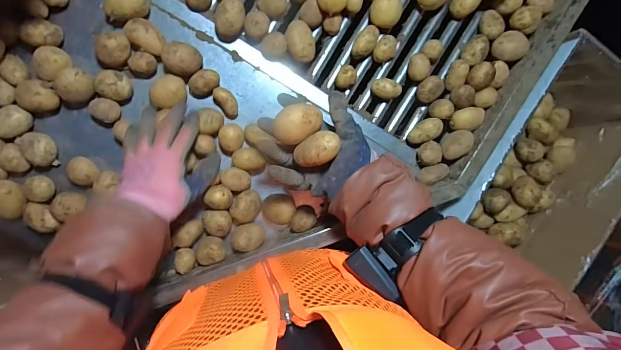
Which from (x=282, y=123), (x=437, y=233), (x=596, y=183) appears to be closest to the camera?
(x=437, y=233)

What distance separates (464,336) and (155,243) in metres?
0.344

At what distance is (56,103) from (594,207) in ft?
3.061

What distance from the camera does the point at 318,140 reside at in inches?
14.88

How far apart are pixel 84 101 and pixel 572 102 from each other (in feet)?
2.986

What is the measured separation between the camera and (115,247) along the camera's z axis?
13.49 inches

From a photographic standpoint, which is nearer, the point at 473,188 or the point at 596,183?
the point at 473,188

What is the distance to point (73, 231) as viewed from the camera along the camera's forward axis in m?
0.341

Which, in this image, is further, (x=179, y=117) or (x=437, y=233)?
(x=179, y=117)

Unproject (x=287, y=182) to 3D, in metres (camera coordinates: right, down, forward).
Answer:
(-0.030, 0.010, 0.422)

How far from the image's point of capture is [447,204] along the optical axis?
0.569 metres

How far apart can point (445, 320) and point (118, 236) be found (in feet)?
1.164

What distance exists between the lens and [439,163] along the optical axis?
537mm

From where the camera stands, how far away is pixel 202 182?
0.452 m

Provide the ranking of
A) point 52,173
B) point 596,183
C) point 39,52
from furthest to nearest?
point 596,183
point 52,173
point 39,52

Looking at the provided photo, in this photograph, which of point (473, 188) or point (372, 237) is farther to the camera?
point (473, 188)

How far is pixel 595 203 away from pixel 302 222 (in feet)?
1.837

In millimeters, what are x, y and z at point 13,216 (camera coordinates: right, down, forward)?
(-430, 60, 460)

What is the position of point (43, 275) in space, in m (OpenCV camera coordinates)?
(-0.272, 0.102, 0.324)

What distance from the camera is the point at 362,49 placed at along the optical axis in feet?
1.642

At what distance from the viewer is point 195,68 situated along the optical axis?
47.3 cm

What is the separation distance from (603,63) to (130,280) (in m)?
0.794

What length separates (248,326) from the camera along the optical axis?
23.8 cm
